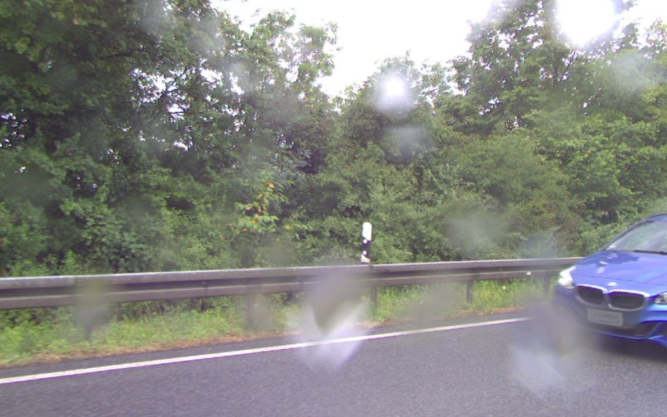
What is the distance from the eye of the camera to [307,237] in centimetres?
1021

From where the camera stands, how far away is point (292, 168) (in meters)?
11.3

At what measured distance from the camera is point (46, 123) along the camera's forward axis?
347 inches

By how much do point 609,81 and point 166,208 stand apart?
640 inches

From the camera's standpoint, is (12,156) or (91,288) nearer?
(91,288)

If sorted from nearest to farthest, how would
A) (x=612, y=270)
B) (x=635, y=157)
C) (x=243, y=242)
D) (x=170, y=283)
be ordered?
(x=170, y=283) → (x=612, y=270) → (x=243, y=242) → (x=635, y=157)

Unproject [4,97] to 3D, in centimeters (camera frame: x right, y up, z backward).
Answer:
(-507, 165, -806)

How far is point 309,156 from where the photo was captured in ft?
43.3

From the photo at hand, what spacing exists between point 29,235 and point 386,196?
6335 millimetres

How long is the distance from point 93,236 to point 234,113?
6.36 m

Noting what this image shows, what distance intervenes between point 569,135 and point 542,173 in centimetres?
268

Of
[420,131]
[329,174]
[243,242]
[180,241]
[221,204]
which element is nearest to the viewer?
[180,241]

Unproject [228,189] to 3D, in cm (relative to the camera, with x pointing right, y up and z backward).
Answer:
(-194, 33, -1004)

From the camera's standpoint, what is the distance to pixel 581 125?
19656 mm

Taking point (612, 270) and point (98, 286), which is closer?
point (98, 286)

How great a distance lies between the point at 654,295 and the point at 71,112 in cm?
879

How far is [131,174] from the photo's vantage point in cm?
926

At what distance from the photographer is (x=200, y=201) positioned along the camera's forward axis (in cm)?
1004

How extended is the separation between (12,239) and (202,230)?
2.85 meters

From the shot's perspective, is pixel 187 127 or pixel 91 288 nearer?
pixel 91 288

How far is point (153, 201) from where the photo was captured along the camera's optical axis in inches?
379

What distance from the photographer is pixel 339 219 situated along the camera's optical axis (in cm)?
1066

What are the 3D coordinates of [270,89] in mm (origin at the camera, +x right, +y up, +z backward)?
(-1387, 2457, -11839)
